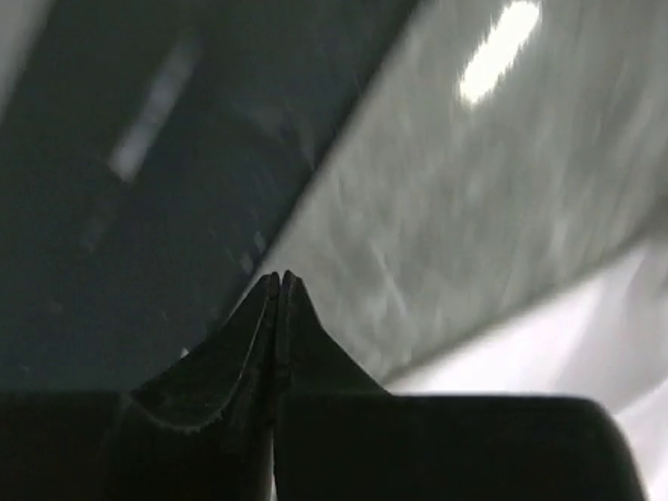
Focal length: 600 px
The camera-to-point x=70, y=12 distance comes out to 21.1 cm.
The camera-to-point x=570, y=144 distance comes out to 23.4 cm.
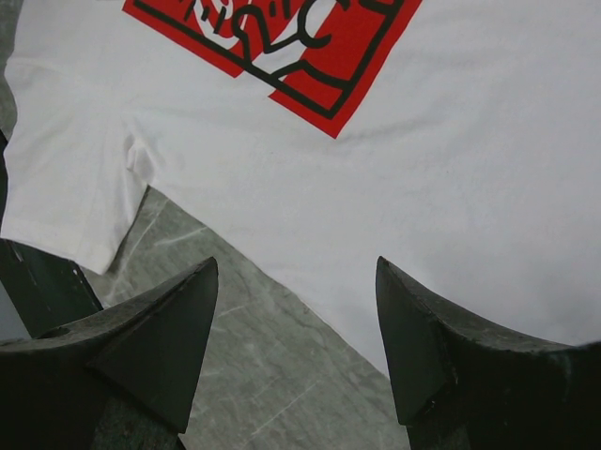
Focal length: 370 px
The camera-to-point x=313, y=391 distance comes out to 29.2 cm.
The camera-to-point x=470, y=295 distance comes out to 24.0 cm.
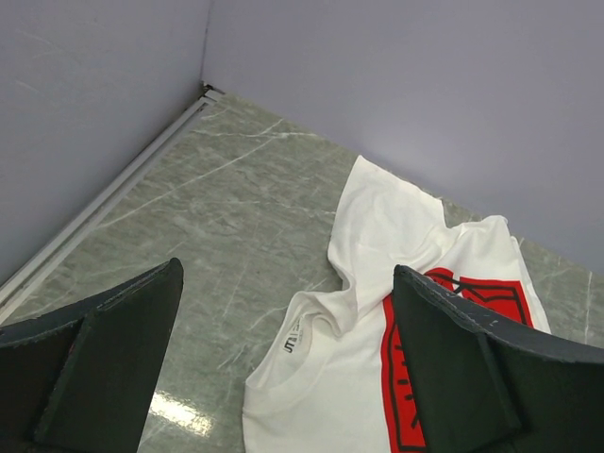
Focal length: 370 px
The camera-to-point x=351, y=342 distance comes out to 46.6 cm.
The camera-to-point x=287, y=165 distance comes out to 61.7 cm.
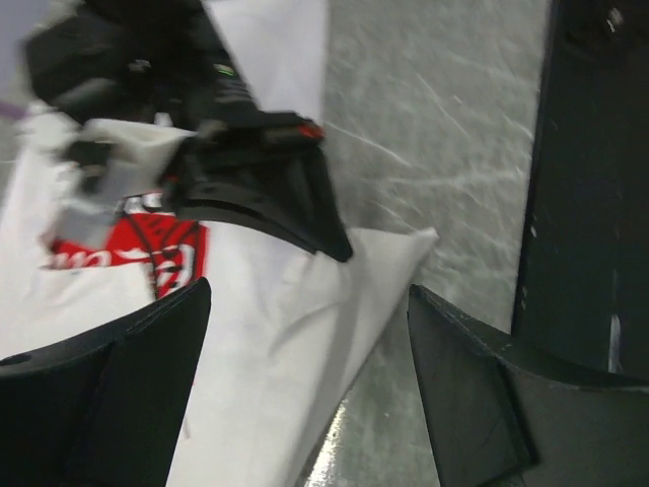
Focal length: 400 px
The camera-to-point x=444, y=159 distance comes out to 37.2 cm.
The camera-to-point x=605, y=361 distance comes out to 28.7 cm.
